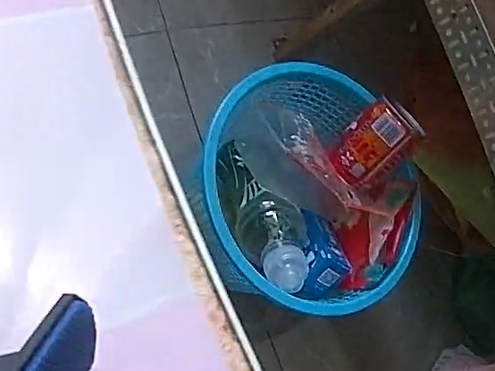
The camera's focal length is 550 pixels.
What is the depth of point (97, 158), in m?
0.164
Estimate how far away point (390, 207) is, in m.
0.568
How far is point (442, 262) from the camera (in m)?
0.882
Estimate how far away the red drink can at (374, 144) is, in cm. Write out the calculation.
True size: about 6.3 cm
Edge pixels: (352, 121), (395, 165)
Size in the image = sqrt((395 - 352)^2 + (165 - 121)^2) = 62 px
Distance from the camera = focal length * true size / size in the image = 550 * 6.3 / 62 = 55.9 cm
